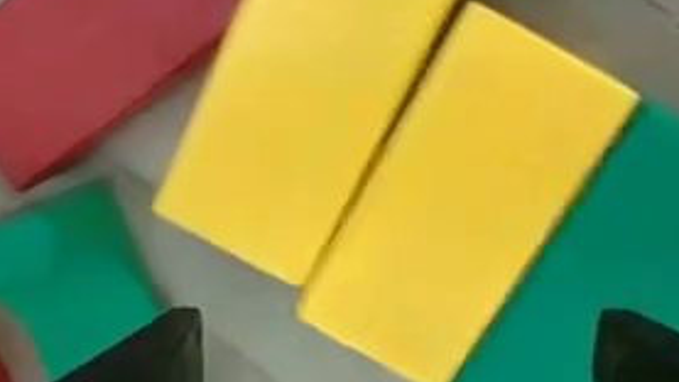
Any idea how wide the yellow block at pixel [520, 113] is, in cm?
3.1
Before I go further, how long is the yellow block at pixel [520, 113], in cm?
6.2
